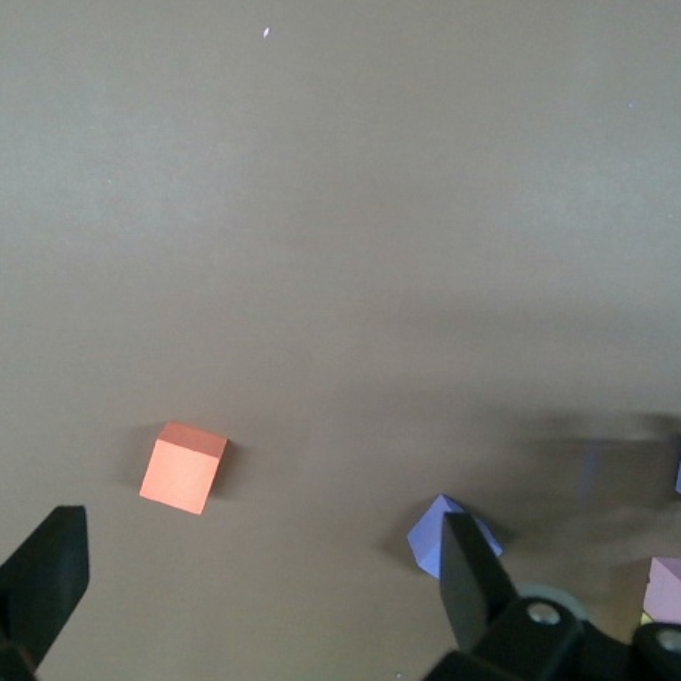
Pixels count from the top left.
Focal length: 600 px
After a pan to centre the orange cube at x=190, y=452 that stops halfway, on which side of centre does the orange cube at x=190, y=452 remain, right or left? left
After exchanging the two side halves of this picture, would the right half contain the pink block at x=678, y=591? no
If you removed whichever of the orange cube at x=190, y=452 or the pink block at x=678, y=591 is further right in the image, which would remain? the orange cube
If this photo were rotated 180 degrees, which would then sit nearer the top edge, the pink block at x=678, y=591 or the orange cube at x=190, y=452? the pink block
